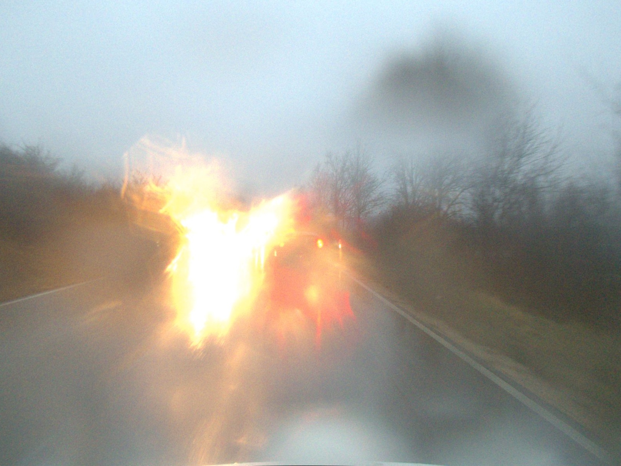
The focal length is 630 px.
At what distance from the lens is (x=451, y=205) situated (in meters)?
27.1

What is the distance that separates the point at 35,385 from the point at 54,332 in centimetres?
327

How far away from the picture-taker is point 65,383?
245 inches

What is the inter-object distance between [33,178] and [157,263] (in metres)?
6.68

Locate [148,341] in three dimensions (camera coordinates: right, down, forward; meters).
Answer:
(-2.21, 1.41, 8.53)

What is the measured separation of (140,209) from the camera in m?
44.4

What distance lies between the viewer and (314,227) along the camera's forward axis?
1793cm

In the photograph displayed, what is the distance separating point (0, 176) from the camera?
77.8 feet

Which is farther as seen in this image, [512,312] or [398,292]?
[398,292]

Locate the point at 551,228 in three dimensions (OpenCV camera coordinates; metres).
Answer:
(5.90, -0.11, 15.42)

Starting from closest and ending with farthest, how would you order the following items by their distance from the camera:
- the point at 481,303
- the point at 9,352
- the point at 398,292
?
the point at 9,352 < the point at 481,303 < the point at 398,292

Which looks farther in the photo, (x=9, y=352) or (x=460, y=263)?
(x=460, y=263)

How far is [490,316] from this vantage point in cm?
1225

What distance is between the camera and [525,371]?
7314mm

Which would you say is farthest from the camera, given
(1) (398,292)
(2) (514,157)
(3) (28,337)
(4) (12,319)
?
(2) (514,157)

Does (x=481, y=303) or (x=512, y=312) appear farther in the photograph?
(x=481, y=303)

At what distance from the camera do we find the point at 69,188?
32104 mm

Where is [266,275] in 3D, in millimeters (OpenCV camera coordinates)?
(-1281, 1160, 18142)

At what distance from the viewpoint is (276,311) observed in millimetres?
18034

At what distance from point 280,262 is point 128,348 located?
10160 mm

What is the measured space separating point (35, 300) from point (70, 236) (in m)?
17.0

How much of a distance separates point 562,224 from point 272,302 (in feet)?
26.6

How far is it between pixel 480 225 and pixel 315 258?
5.02 metres
